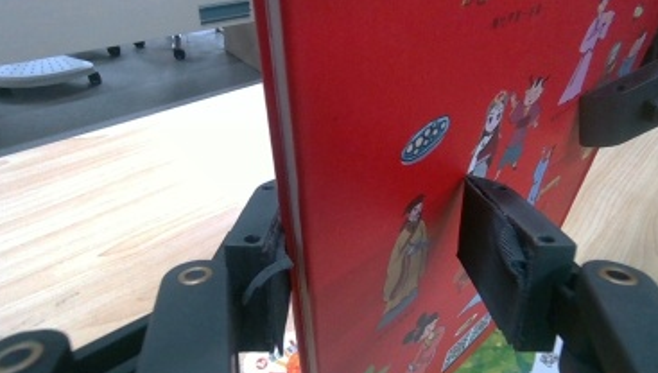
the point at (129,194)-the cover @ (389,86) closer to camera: cover @ (389,86)
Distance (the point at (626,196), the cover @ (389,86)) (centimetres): 43.0
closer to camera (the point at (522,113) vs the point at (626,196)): point at (522,113)
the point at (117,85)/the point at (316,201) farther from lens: point at (117,85)
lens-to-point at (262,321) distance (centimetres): 7.2
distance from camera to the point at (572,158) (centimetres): 17.9
